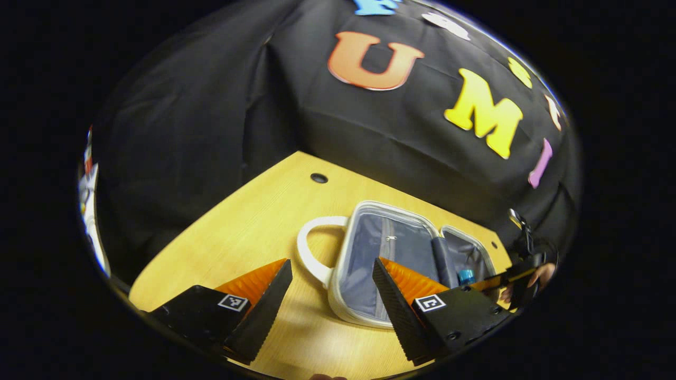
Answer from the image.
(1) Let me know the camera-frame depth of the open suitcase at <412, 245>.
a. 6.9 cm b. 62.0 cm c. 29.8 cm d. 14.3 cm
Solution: c
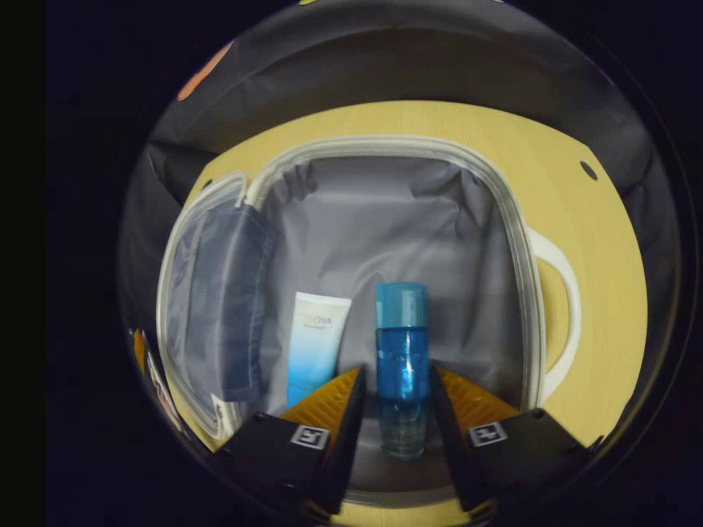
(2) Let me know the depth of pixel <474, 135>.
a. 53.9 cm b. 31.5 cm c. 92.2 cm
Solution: b
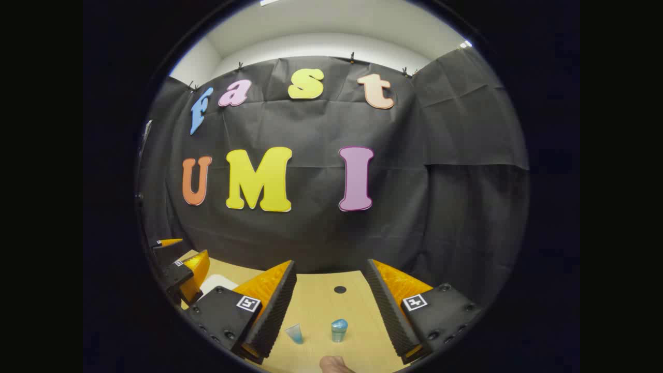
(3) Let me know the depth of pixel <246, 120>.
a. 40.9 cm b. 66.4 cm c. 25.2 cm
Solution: b
